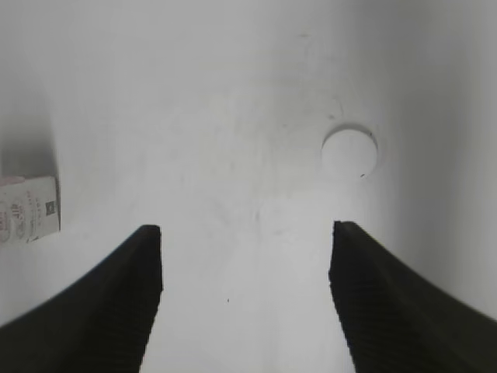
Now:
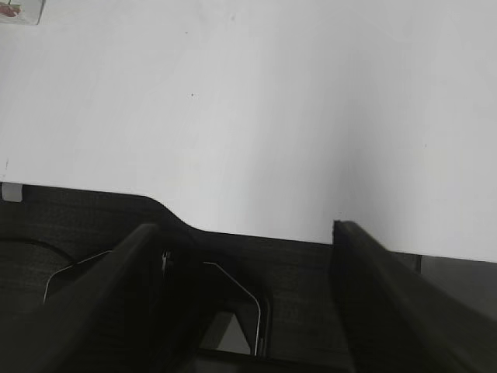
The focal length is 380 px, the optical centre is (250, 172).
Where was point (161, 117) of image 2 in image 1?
[197, 321]
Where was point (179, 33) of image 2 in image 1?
[199, 234]
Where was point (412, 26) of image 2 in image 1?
[467, 216]
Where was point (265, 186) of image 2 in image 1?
out of view
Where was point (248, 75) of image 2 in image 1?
[279, 277]
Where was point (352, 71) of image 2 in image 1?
hidden
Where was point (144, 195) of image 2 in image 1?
out of view
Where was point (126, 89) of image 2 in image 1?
hidden
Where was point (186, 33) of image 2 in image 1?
[206, 234]
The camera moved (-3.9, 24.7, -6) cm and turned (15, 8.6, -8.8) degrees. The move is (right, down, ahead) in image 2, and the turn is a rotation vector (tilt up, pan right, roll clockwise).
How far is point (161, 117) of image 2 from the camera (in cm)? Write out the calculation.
Match in image 1: (197, 321)
Lens distortion: small
With the camera's turn undone = (197, 321) rotated by (-15, -8.6, 8.8) degrees = (88, 444)
Disparity in y = 444 - 117 = 327 px
Pixels from centre = 444 - 172 = 272 px
Depth = (focal length * move down - pixels from centre * move ahead) / disparity = (380 * 24.7 - 272 * (-6)) / 327 = (9386 - (-1632)) / 327 = 11018 / 327 = 33.7 cm
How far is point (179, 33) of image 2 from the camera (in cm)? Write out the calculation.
Match in image 1: (199, 234)
Lens distortion: small
With the camera's turn undone = (199, 234) rotated by (-15, -8.6, 8.8) degrees = (114, 333)
Disparity in y = 333 - 33 = 300 px
Pixels from centre = 333 - 172 = 161 px
Depth = (focal length * move down - pixels from centre * move ahead) / disparity = (380 * 24.7 - 161 * (-6)) / 300 = (9386 - (-966)) / 300 = 10352 / 300 = 34.5 cm
